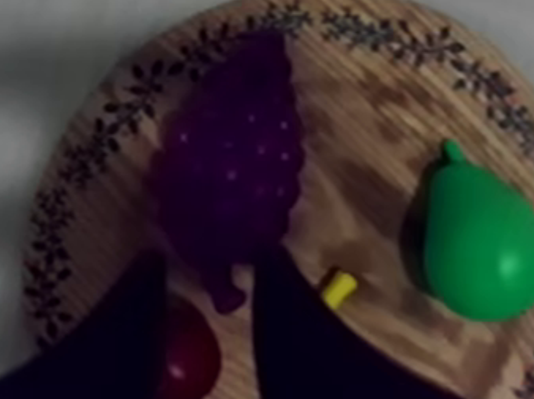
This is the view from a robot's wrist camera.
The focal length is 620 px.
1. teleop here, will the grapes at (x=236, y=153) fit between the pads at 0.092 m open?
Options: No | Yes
Yes
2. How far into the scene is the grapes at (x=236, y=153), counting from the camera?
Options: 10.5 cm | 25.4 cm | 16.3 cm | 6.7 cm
25.4 cm
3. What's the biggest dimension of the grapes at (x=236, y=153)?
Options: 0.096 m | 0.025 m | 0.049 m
0.096 m
